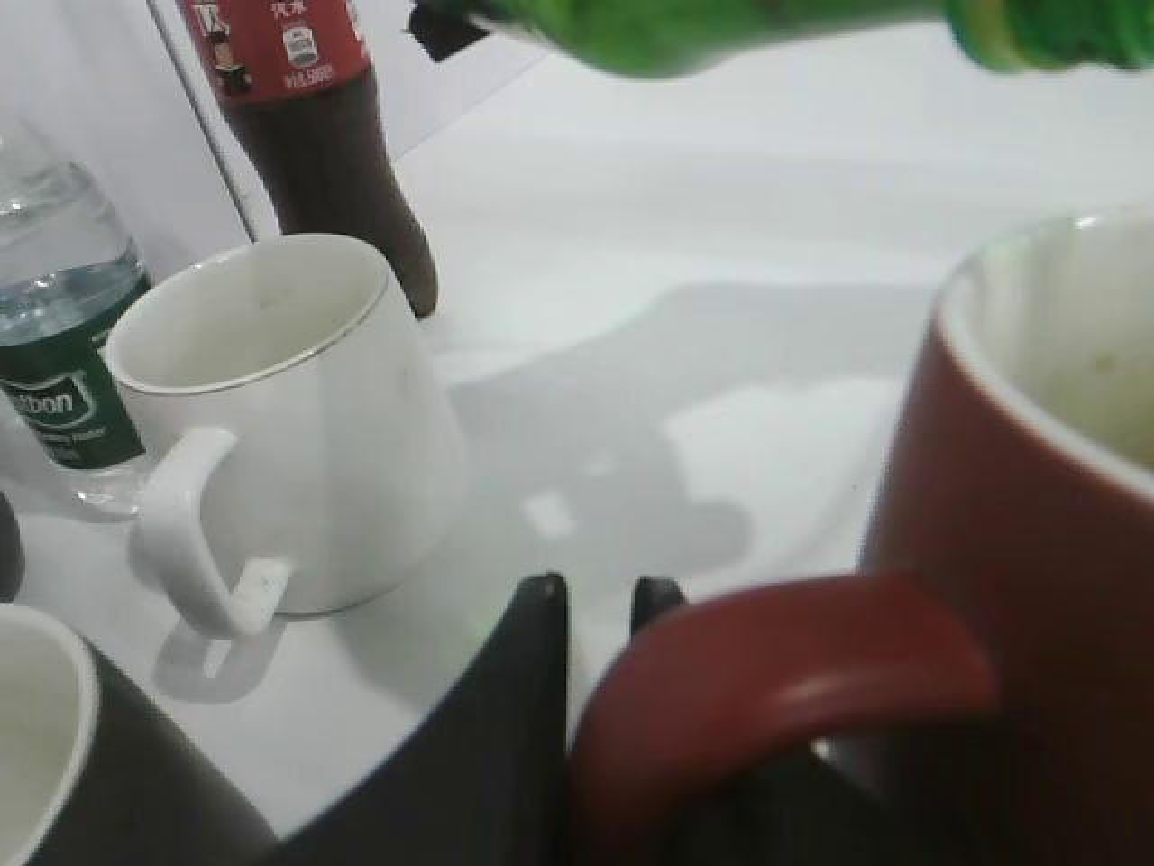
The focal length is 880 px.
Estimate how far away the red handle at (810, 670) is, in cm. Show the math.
True span ≈ 3.4 cm
Opposite edges: (573, 773), (951, 610)
Span in pixels = sqrt((951 - 573)^2 + (773 - 610)^2) = 412 px
Depth = focal length * true span / span in pixels = 880 * 3.4 / 412 = 7.3 cm
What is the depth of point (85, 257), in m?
0.286
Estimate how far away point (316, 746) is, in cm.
23.4
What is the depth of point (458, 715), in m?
0.083
